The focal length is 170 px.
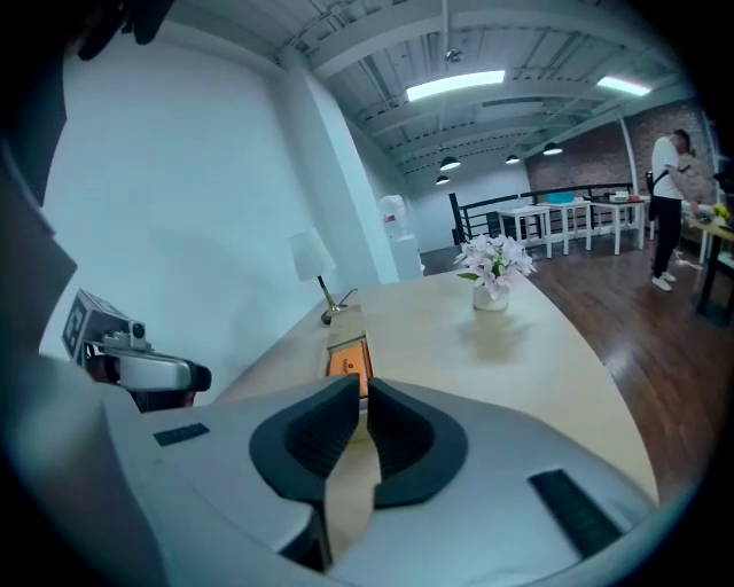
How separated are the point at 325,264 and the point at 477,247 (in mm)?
502

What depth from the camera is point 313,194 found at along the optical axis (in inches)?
43.90

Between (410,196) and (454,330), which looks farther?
(410,196)

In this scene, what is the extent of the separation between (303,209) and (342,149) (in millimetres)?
569

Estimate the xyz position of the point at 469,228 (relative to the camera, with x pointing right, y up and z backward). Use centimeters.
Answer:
(186.3, 111.7, -270.9)

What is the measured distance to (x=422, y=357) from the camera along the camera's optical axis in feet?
1.242

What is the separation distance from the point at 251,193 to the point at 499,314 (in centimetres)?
108.9

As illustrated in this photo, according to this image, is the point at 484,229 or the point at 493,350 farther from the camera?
the point at 484,229

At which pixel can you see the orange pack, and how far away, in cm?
[346,364], 32.9 cm

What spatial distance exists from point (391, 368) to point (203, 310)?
0.640m

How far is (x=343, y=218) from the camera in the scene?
1.152 meters

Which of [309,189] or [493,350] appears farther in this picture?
[309,189]

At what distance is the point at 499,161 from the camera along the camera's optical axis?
11.025 ft

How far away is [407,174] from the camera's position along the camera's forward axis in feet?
14.963

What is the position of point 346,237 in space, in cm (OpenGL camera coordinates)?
(-12.9, 38.5, -120.8)

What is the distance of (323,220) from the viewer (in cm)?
119.1

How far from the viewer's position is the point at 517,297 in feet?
1.358

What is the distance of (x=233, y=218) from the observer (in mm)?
600
